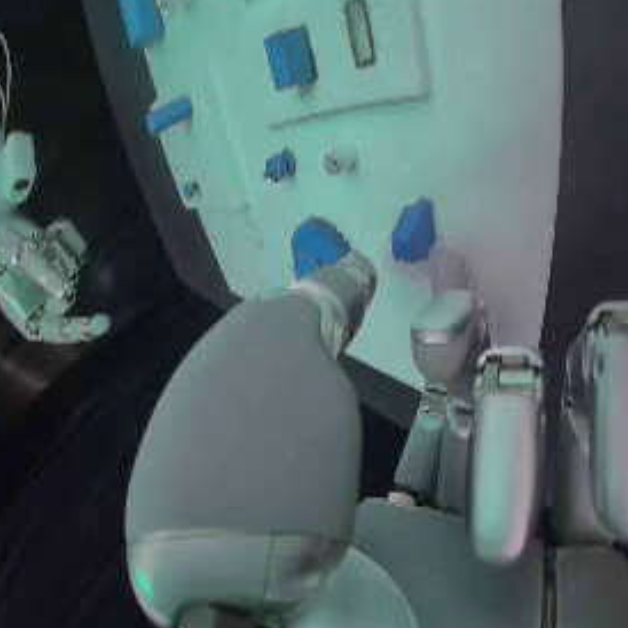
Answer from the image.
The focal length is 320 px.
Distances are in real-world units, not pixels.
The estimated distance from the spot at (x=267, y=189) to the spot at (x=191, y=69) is 0.107 m.
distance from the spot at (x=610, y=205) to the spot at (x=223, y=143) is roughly 0.257 m
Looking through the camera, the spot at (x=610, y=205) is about 0.077 m away.
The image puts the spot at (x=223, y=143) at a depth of 0.240 m.
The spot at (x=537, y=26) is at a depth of 0.068 m.
